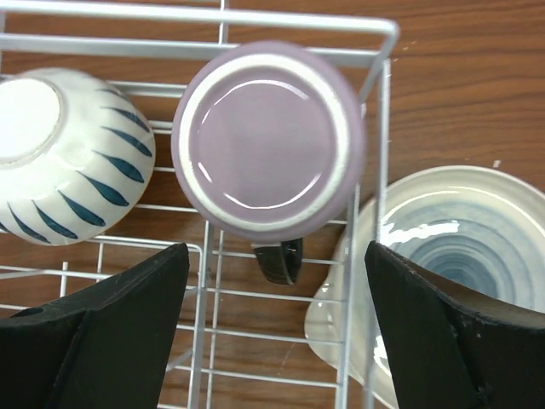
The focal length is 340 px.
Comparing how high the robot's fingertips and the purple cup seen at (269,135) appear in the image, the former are lower.
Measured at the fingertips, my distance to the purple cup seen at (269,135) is 5.0 cm.
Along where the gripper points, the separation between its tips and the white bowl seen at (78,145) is 5.2 cm.
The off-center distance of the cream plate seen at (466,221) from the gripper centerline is 14.2 cm right.
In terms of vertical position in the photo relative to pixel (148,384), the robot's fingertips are further up.
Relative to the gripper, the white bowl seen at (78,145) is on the left.
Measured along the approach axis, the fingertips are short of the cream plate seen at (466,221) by 7.1 cm.
